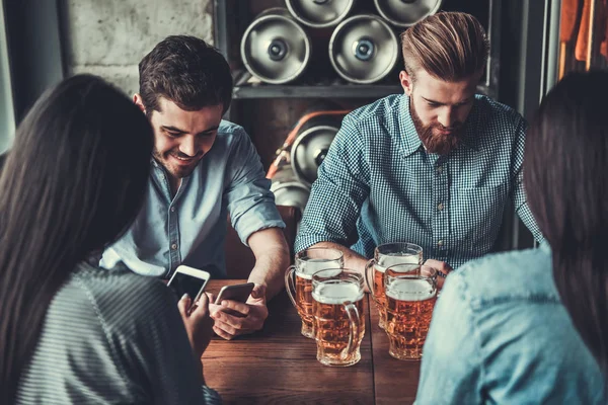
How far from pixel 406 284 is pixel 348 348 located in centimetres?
17

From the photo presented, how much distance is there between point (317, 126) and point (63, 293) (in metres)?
2.28

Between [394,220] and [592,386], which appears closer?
[592,386]

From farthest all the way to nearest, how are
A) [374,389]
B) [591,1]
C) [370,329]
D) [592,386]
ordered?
[591,1]
[370,329]
[374,389]
[592,386]

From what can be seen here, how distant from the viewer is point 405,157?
6.65ft

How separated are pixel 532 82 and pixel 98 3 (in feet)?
6.58

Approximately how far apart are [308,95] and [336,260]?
5.69 ft

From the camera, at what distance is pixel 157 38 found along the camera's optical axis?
2984 millimetres

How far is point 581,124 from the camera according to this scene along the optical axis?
82cm

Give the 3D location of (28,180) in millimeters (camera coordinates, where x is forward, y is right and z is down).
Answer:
(868, -371, -29)

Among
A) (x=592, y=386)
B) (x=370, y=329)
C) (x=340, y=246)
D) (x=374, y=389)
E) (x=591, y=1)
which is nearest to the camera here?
(x=592, y=386)

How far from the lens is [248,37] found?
2.95m

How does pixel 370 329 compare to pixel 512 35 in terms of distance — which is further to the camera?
pixel 512 35

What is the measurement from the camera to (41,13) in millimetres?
2957

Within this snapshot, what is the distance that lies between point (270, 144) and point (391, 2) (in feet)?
3.52

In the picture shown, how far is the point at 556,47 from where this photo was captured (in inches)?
112

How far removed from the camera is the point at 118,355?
892 mm

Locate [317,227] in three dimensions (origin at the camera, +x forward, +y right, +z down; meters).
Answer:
(1.95, 0.04, 0.08)

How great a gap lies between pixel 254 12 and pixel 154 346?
2.81 meters

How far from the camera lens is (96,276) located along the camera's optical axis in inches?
35.7

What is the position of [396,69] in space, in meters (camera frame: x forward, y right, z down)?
(3.11, 0.45, -0.64)

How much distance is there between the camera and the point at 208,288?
1.69 meters

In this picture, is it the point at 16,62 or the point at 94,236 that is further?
the point at 16,62
